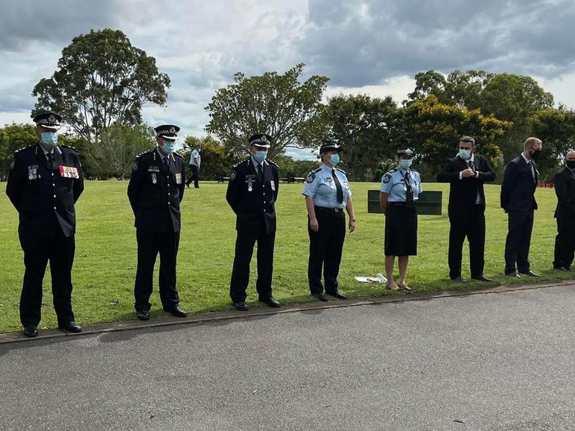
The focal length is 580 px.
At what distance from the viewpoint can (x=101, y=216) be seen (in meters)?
19.2

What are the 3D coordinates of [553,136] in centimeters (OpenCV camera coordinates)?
(2292, -689, 5211)

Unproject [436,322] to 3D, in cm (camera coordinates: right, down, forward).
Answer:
(161, 117, 650)

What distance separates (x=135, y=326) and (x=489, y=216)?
16.6m

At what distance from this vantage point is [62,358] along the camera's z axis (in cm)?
485

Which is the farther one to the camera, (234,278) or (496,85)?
(496,85)

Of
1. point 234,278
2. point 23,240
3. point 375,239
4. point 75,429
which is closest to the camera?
point 75,429

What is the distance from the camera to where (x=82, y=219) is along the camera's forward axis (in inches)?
728

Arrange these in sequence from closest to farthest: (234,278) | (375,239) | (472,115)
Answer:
(234,278) < (375,239) < (472,115)

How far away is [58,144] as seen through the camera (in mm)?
5935

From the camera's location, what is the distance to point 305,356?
16.9ft

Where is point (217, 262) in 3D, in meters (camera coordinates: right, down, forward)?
(-1.27, 0.85, 10.38)

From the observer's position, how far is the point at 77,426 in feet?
11.7

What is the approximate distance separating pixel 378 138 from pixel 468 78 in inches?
462

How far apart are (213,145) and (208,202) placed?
33105 mm

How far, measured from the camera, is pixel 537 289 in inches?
334

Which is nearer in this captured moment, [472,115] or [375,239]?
[375,239]

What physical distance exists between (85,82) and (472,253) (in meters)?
53.4

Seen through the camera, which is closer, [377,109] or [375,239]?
[375,239]

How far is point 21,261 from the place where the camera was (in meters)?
9.95

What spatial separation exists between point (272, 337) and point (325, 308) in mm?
1397

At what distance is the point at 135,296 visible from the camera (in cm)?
644

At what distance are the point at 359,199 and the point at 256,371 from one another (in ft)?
69.4
